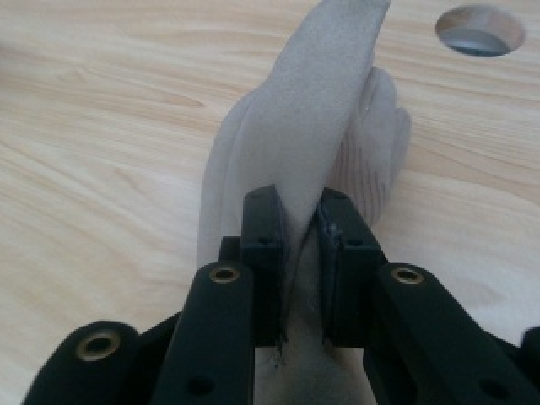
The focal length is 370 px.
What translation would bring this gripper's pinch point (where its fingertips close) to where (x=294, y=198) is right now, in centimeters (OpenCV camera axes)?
(0.2, -0.8, 0.0)

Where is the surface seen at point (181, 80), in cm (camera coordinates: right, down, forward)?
(-5.6, -7.8, 23.1)

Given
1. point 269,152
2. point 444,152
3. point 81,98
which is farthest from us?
point 81,98

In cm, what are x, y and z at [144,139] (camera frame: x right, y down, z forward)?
(-7.2, -3.6, 20.8)

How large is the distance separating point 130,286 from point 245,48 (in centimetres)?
16.5

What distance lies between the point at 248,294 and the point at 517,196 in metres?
0.15

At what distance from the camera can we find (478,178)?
17.5 centimetres

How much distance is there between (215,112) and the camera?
0.699 feet

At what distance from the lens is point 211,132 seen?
0.675ft

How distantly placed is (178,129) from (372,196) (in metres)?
0.12

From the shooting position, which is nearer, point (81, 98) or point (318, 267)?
point (318, 267)

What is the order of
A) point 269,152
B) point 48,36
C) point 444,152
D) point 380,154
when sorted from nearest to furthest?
point 269,152 → point 380,154 → point 444,152 → point 48,36

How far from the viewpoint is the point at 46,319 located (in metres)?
0.16

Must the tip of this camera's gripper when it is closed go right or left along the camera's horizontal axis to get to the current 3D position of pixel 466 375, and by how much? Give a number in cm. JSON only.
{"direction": "right", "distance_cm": 2.2}

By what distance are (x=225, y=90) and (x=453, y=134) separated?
129mm

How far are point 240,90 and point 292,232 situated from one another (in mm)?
140

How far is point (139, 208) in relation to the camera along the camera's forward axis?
0.18 metres

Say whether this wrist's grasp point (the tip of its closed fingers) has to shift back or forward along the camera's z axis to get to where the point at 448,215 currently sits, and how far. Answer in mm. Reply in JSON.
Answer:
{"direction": "forward", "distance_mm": 54}

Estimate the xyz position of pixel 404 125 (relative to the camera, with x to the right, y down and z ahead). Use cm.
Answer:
(6.5, -3.7, 17.9)

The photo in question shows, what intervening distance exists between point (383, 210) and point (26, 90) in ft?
0.79

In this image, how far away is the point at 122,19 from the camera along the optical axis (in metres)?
0.27

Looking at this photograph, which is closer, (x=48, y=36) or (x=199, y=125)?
(x=199, y=125)

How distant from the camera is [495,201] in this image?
168 millimetres

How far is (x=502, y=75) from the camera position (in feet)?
0.68

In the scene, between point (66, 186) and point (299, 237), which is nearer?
point (299, 237)

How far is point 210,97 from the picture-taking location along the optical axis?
22.0 cm

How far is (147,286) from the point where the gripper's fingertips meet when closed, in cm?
8.5
